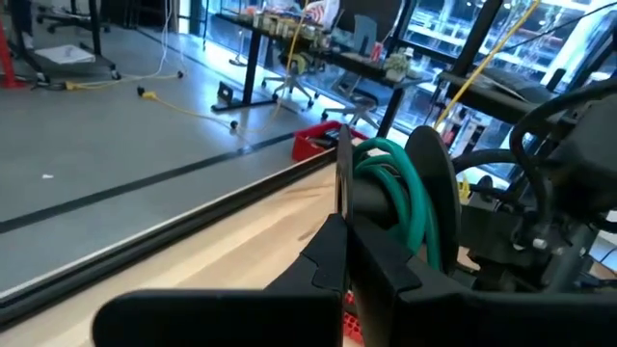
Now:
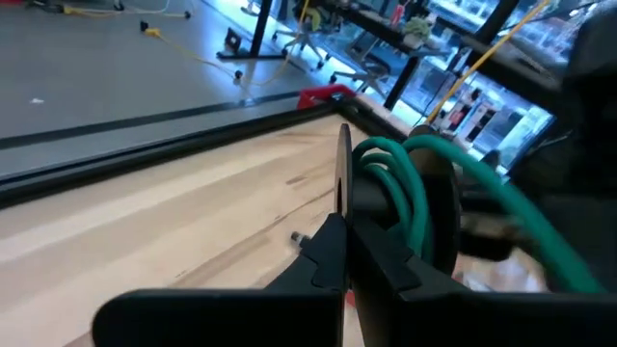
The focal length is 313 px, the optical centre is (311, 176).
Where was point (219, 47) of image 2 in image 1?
[213, 101]
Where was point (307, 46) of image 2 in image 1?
[295, 88]
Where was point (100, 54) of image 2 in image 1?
[102, 123]
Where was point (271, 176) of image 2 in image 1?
[284, 235]
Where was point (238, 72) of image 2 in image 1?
[233, 122]
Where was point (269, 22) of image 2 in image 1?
[257, 71]
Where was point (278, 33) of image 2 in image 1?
[266, 79]
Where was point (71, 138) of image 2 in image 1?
[81, 208]
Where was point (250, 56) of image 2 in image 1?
[243, 105]
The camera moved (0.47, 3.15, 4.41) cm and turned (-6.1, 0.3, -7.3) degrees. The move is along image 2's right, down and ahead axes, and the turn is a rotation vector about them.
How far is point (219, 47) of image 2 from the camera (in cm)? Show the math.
Same point in image 1: (213, 101)
Lens distortion: small
With the camera's turn undone = (213, 101) rotated by (6.1, -0.3, 7.3) degrees = (221, 52)
Parallax in y = 52 − 47 = 5 px, too small to triangulate
Depth by eye ≈ 292.5 cm
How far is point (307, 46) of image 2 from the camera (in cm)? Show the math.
Same point in image 1: (295, 88)
Lens distortion: small
With the camera's turn undone = (295, 88) rotated by (6.1, -0.3, 7.3) degrees = (307, 49)
Parallax in y = 49 − 46 = 3 px, too small to triangulate
Depth by eye ≈ 351.8 cm
